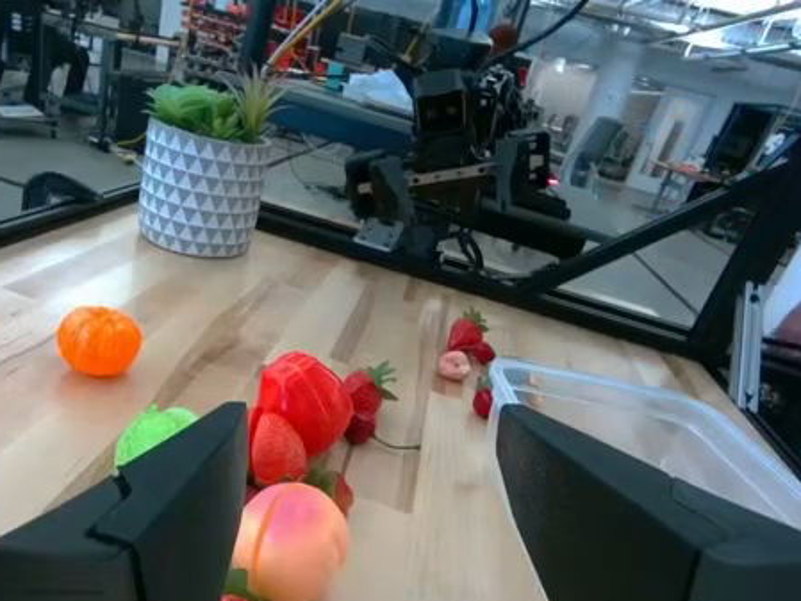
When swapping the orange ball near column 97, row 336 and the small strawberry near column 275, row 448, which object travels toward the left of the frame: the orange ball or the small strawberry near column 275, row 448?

the small strawberry

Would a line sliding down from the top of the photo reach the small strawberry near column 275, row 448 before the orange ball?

no

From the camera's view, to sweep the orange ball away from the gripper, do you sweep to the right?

no

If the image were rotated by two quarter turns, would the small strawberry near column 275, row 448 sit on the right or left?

right

